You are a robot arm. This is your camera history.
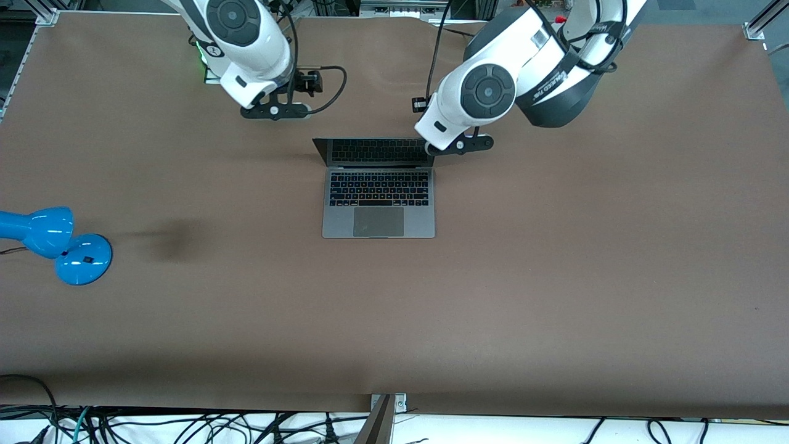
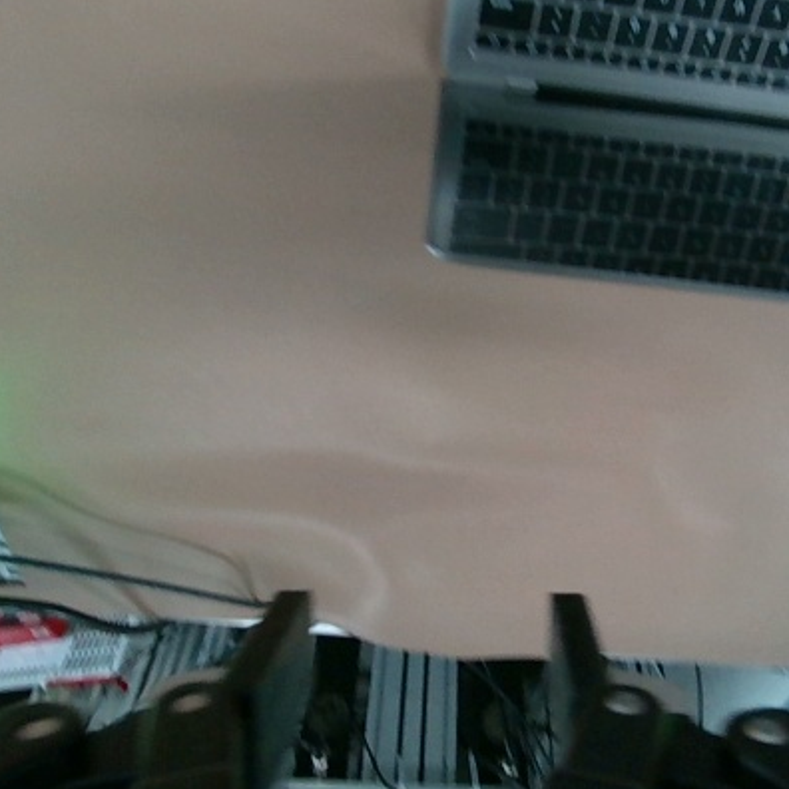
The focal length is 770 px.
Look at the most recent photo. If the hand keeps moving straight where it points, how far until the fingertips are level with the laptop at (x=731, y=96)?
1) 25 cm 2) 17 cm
1) 25 cm

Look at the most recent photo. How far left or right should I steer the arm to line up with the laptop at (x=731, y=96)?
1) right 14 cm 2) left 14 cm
1) right 14 cm

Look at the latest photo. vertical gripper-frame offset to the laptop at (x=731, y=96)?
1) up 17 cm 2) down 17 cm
1) up 17 cm

